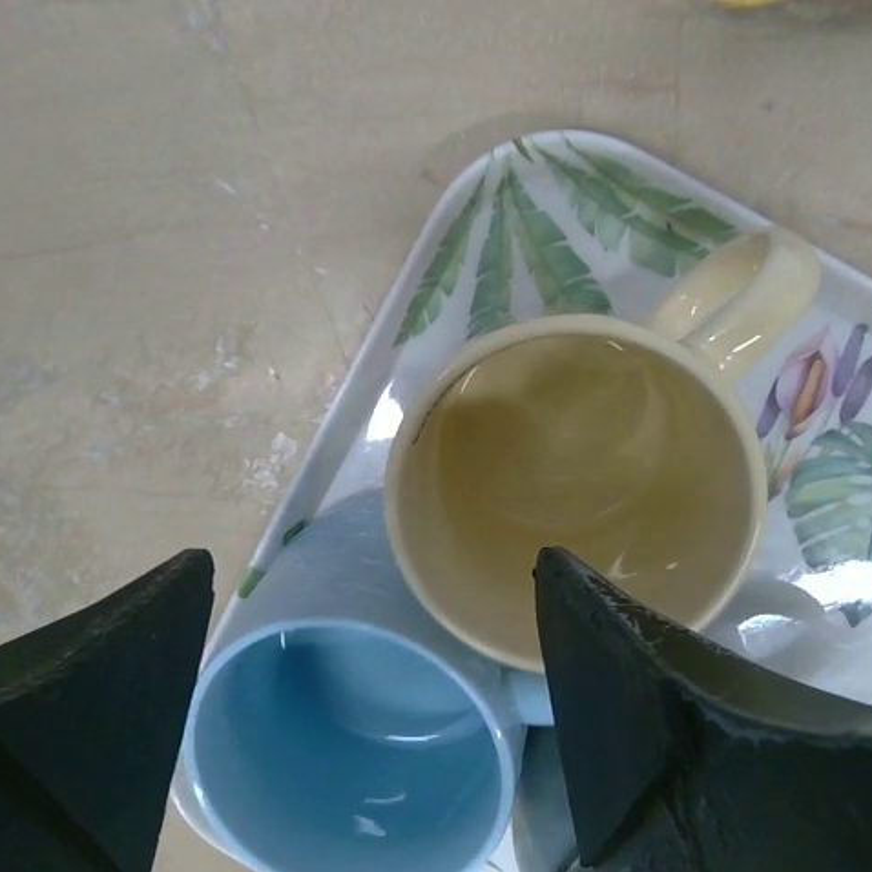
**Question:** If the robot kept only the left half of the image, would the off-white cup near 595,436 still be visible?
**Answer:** no

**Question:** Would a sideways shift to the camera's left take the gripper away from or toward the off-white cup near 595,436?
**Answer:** away from

